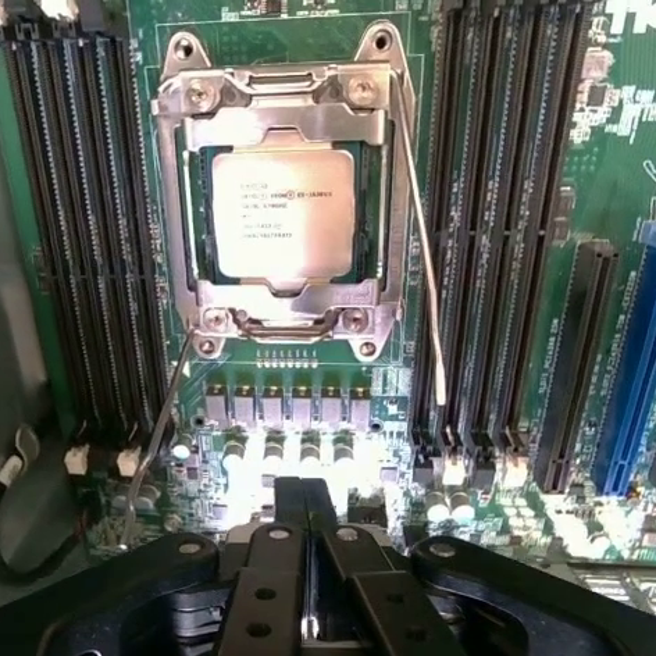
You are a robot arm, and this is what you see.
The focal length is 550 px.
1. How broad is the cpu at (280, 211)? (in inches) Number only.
1.7
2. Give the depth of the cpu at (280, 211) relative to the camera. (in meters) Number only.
0.168
